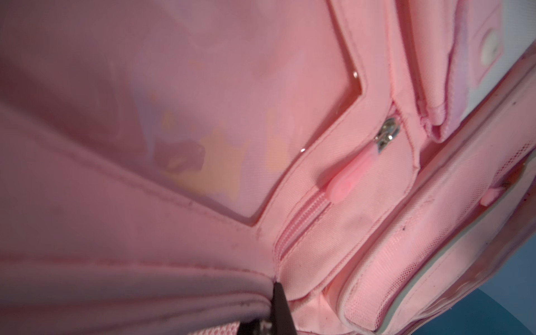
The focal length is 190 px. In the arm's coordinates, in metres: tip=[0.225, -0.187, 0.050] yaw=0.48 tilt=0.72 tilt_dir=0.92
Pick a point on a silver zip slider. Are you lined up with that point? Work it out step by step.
Silver zip slider: pixel (389, 129)
Where the gripper would land, going straight down: (265, 281)
Offset right in the image ≈ 0.045 m
Offset up in the image ≈ 0.070 m
Image right, in the arm's axes = (cos(yaw), sin(yaw)) = (cos(0.48), sin(0.48)) = (0.887, 0.462)
Image up, in the arm's axes = (-sin(yaw), cos(yaw)) = (-0.462, 0.887)
Move = offset right × image right + offset up × image up = 0.045 × (0.887, 0.462) + 0.070 × (-0.462, 0.887) = (0.008, 0.083) m
Target = tip + move = (0.225, -0.187) + (0.008, 0.083) = (0.233, -0.104) m
Length of the move = √(0.008² + 0.083²) = 0.083 m
Lined up (within 0.02 m)? 0.083 ≥ 0.02, so no
